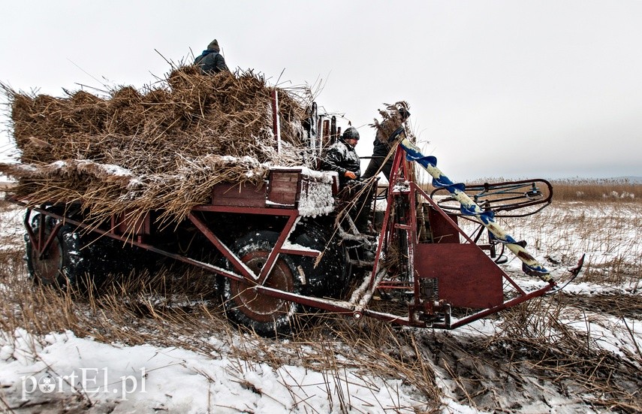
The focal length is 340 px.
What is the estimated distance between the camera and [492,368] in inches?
103

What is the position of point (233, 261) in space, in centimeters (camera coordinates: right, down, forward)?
(-82, 51, 319)

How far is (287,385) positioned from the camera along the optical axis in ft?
7.27

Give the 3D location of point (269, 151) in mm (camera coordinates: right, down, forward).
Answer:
(-496, -539, 3332)

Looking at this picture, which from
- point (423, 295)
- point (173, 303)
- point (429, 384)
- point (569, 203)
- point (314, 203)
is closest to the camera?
point (429, 384)

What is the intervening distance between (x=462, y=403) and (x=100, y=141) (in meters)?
4.28

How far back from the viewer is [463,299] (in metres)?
2.71

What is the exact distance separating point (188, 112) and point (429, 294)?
300 cm

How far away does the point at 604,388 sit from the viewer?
2236 millimetres

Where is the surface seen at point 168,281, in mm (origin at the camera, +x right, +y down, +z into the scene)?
(-2084, 1016, 4691)

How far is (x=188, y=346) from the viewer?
9.02 ft

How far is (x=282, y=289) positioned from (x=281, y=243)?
455 millimetres

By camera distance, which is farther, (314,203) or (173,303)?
(173,303)

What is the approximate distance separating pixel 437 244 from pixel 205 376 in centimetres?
197

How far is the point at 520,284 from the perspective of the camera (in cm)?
491

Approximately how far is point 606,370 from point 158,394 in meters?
3.17

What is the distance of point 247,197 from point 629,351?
11.3 feet

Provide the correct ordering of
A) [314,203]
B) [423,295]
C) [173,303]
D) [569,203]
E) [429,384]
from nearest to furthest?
1. [429,384]
2. [423,295]
3. [314,203]
4. [173,303]
5. [569,203]

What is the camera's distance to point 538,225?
30.7 feet

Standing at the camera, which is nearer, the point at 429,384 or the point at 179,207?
the point at 429,384

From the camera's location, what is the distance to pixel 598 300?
13.4 feet

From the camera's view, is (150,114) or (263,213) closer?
(263,213)

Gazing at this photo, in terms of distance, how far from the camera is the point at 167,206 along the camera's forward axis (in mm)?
3209
